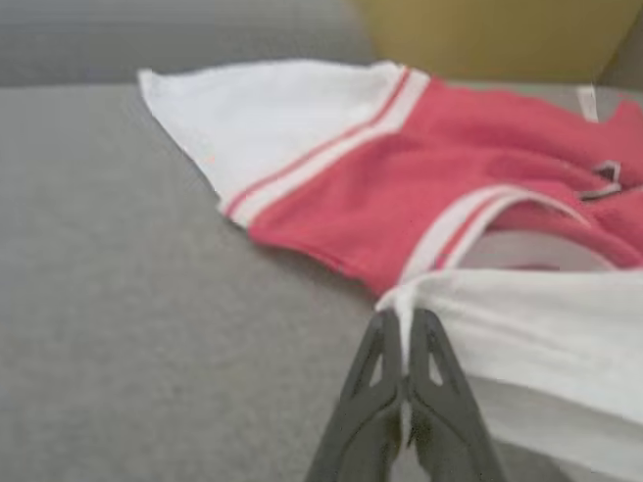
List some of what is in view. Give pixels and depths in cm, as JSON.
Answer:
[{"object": "sleeve", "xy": [637, 370], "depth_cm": 11.0}]

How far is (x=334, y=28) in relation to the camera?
48.9 centimetres

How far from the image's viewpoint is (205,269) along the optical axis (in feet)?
0.56

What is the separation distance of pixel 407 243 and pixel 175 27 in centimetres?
33.3

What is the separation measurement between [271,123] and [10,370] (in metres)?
0.15

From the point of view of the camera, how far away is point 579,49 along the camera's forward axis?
1.817ft

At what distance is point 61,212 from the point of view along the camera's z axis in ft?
0.60

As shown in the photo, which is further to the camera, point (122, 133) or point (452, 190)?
point (122, 133)

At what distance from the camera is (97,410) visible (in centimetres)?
13.2

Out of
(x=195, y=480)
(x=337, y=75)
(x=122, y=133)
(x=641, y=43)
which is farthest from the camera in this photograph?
(x=641, y=43)

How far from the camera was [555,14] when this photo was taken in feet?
1.62

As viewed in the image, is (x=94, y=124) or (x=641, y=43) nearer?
(x=94, y=124)

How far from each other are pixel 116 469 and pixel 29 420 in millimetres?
26

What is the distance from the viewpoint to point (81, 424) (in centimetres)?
12.9

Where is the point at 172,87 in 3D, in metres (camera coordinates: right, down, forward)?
(-0.073, -0.076, 0.261)

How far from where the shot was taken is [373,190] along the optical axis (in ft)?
0.66

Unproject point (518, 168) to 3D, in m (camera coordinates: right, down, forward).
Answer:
(0.095, -0.036, 0.224)

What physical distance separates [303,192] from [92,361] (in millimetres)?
90
